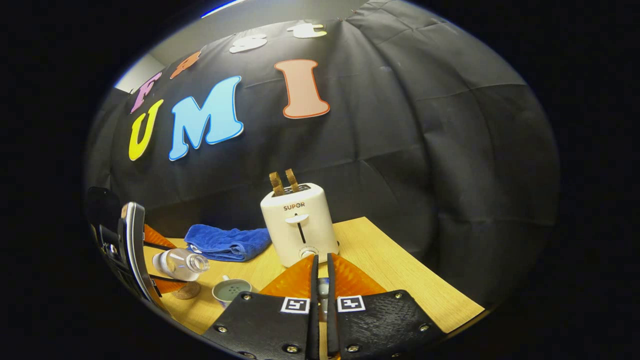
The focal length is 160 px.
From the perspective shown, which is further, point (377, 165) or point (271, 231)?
point (377, 165)

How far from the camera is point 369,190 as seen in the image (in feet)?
1.719

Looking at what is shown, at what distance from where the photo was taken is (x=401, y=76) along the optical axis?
0.369 m

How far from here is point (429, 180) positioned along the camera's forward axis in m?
0.389

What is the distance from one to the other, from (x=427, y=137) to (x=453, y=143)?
83 millimetres

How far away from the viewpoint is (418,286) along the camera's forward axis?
0.156m

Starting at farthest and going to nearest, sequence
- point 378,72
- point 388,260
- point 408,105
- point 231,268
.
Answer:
point 378,72, point 408,105, point 231,268, point 388,260

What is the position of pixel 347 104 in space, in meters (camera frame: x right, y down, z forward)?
(0.101, -0.338, 0.517)

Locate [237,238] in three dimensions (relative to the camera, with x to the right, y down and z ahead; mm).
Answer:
(-248, 184, 407)

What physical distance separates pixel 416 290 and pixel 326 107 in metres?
0.621

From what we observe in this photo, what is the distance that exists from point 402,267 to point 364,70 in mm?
744

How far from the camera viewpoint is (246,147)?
0.467 metres

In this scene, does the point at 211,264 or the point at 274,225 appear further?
the point at 211,264

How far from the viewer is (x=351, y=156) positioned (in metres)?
0.528

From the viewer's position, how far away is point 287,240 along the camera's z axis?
266 millimetres

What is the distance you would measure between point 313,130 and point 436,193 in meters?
0.453

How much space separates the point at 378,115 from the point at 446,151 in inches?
10.58

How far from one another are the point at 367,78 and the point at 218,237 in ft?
2.812

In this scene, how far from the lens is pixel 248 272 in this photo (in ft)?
0.879

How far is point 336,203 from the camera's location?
535 mm

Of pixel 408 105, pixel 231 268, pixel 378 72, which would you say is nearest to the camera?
pixel 231 268

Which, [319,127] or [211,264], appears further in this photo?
[319,127]

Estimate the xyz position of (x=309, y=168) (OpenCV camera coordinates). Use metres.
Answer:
(-0.034, -0.060, 0.518)
